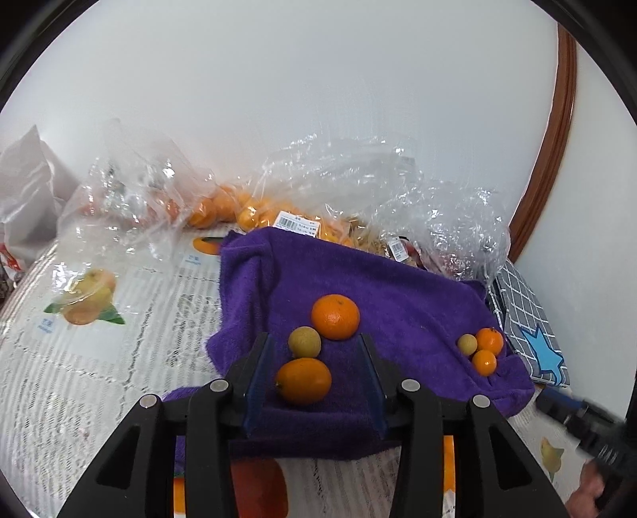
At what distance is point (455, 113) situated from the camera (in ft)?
1.16

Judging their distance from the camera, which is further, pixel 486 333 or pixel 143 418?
pixel 486 333

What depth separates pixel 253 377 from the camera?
8.1 cm

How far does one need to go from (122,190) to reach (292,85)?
0.29 m

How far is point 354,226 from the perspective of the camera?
0.36m

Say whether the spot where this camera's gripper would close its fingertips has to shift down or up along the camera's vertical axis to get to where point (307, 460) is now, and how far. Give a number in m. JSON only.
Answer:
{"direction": "down", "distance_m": 0.080}

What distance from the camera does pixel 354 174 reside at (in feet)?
1.18

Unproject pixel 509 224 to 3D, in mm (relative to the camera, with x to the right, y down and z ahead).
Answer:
(584, -153, 551)

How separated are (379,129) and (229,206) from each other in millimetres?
284

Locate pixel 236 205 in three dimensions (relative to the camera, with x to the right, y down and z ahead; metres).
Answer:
(-0.107, -0.096, 0.313)

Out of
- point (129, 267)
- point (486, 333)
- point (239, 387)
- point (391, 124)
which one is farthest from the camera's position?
point (391, 124)

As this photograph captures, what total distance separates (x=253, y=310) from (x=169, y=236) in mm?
136

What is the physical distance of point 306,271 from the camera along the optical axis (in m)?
0.27

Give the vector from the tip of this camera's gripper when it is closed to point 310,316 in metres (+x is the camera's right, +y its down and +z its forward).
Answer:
(-0.004, 0.002, 0.093)

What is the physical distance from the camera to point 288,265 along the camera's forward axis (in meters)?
0.26

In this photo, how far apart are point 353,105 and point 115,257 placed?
0.40m

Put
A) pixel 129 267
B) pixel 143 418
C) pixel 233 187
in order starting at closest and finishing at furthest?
pixel 143 418
pixel 129 267
pixel 233 187

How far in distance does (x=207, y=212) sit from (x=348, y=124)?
0.27 metres

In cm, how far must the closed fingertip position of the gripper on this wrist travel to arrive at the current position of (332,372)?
6.6

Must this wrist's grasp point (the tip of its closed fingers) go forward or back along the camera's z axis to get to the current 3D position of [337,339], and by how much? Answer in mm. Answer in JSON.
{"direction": "forward", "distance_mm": 74}

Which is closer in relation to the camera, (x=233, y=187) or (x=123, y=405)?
(x=123, y=405)

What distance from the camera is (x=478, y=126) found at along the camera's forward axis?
373 millimetres

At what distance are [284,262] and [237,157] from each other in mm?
214

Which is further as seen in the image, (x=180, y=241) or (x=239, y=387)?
(x=180, y=241)

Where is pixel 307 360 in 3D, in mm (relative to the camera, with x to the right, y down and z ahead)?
(-5, 55, 153)

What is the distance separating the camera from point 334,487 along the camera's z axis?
4.34 inches

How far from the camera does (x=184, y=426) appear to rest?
6.1 centimetres
